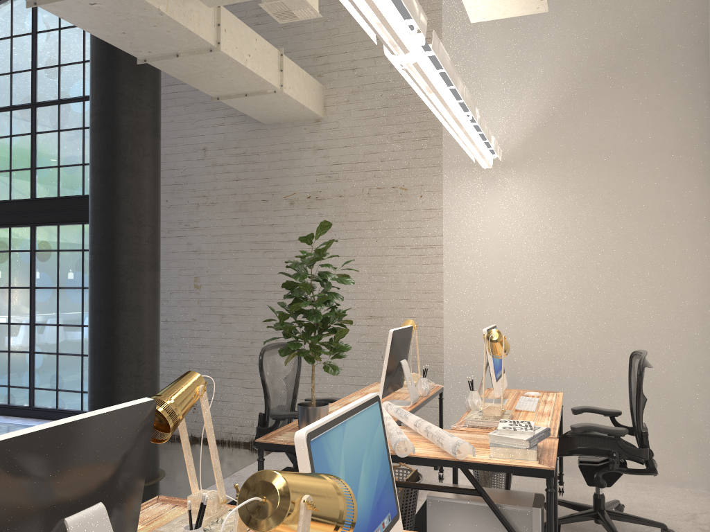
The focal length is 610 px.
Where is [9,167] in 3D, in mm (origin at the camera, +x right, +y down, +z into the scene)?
(-4080, -1270, 7257)

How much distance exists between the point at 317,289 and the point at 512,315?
173cm

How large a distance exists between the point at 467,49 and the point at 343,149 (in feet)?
4.38

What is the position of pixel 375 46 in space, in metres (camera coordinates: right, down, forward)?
(0.18, -2.01, 5.39)

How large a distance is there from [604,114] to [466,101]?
2.05 meters

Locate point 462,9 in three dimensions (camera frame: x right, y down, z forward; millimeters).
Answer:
(900, -2223, 5131)

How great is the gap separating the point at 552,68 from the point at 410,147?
1289mm

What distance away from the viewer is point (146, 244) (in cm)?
469

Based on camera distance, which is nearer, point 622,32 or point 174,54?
point 174,54

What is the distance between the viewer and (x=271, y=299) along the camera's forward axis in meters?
5.69

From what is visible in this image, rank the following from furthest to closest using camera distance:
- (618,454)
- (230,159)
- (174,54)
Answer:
1. (230,159)
2. (174,54)
3. (618,454)

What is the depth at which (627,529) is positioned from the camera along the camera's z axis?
148 inches

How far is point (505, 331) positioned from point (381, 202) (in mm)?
1517

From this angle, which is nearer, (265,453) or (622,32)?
(622,32)

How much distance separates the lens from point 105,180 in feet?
15.1

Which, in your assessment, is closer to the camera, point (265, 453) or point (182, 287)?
point (265, 453)

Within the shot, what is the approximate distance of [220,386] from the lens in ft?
19.2

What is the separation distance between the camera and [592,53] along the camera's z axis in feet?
15.7

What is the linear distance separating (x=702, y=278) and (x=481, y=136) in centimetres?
200

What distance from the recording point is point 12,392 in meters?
7.19

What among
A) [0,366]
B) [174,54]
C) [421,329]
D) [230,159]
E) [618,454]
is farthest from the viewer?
[0,366]

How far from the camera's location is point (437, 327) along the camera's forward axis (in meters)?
5.16

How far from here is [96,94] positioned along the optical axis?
15.2ft
